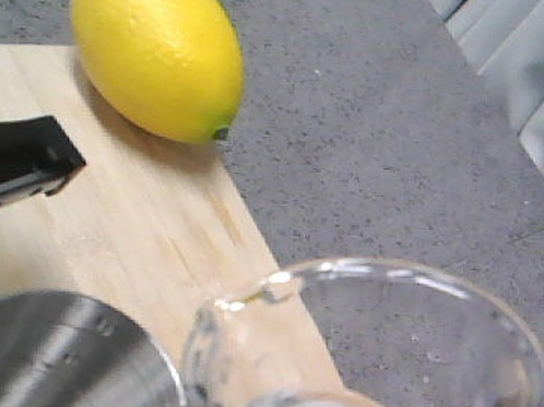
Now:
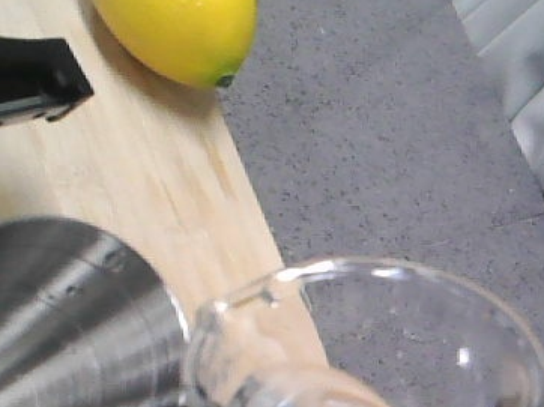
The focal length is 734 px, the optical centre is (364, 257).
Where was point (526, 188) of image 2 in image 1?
[542, 199]
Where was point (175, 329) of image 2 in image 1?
[168, 382]
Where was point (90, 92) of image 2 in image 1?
[83, 162]
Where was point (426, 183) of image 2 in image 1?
[437, 207]
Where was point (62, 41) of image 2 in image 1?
[51, 118]
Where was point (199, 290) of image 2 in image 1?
hidden
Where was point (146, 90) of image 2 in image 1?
[147, 152]
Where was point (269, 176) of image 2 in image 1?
[278, 219]
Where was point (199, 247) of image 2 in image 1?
[212, 297]
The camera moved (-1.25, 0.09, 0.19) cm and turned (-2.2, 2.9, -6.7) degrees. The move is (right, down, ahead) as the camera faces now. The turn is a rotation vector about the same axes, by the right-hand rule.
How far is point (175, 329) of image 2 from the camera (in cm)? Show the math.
Match in image 1: (168, 382)
Lens distortion: small
Without the rotation = (168, 382) rotated by (2.2, -2.9, 6.7) degrees = (117, 329)
Parallax in x = 117 − 175 = -58 px
Pixels from centre = 117 − 364 = -247 px
Depth = (focal length × move right − pixels from centre × move ahead) / parallax = (734 × (-1.25) − (-247) × 0.19) / (-58) = (-917.5 − (-46.93)) / (-58) = -870.57 / (-58) = 15.0 cm
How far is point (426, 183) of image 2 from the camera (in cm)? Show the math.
Match in image 1: (437, 207)
Lens distortion: small
Without the rotation = (437, 207) rotated by (2.2, -2.9, 6.7) degrees = (407, 186)
Parallax in x = 407 − 426 = -19 px
Pixels from centre = 407 − 364 = 43 px
Depth = (focal length × move right − pixels from centre × move ahead) / parallax = (734 × (-1.25) − 43 × 0.19) / (-19) = (-917.5 − 8.17) / (-19) = -925.67 / (-19) = 48.7 cm
